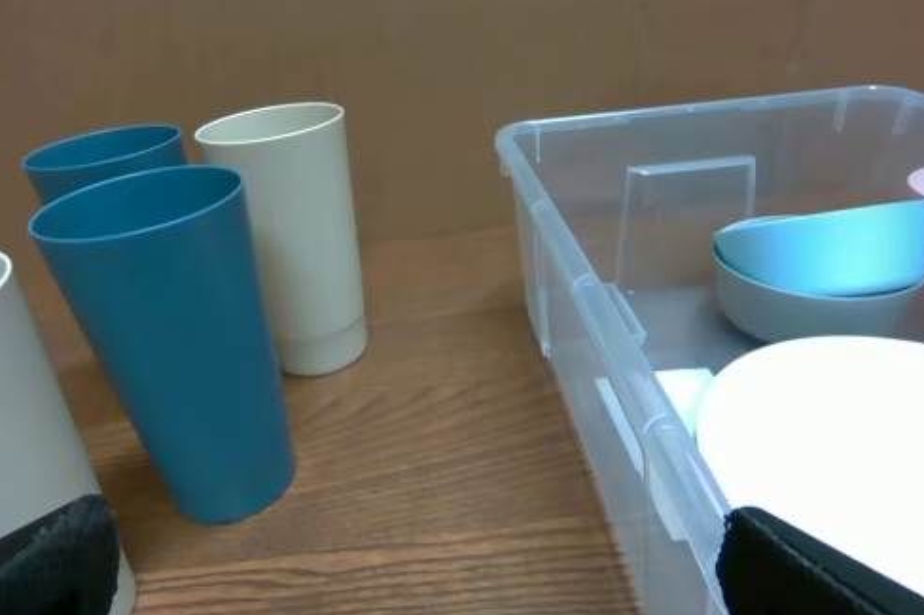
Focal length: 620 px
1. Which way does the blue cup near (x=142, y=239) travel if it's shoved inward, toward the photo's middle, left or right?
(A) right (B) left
A
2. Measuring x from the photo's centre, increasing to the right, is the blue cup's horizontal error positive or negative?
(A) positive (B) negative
B
